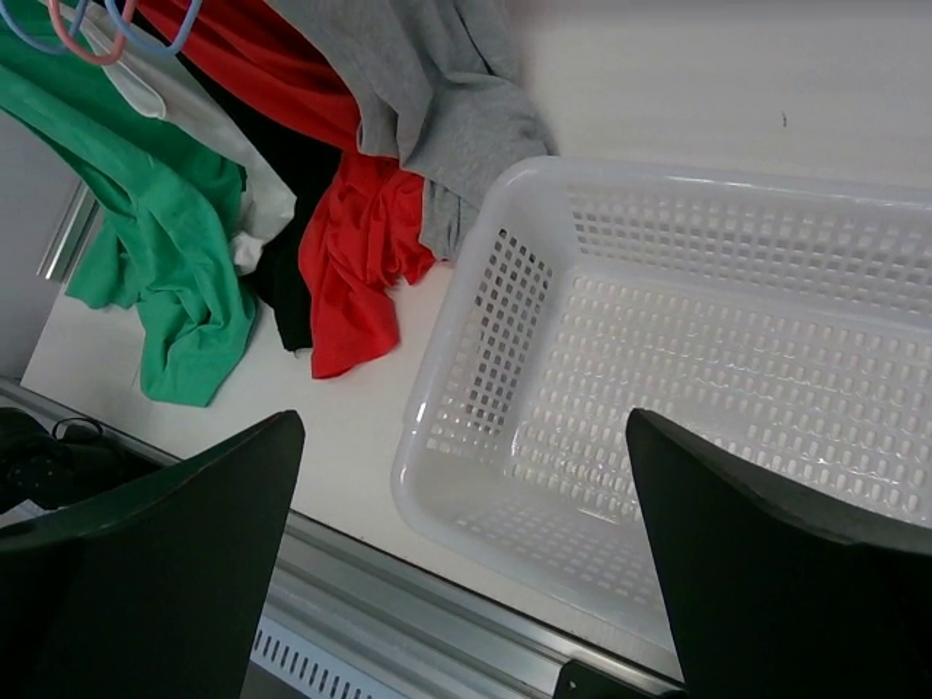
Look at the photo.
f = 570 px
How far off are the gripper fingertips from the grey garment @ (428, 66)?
My estimate: 38.6 centimetres.

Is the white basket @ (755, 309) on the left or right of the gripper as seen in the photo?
Easy: right.

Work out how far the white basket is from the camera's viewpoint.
Its depth is about 40.5 centimetres.

